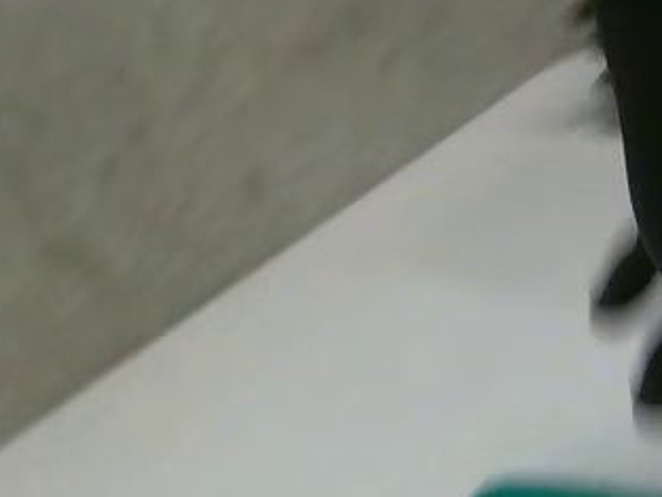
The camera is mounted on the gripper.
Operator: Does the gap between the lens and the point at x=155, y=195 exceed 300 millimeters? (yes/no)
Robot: yes
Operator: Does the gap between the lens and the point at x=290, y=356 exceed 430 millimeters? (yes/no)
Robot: yes
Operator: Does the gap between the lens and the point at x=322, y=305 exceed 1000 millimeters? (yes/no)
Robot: no
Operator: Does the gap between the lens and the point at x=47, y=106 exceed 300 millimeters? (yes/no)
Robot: yes
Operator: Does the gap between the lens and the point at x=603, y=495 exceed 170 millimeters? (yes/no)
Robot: yes
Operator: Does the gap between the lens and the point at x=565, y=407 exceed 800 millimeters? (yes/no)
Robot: no
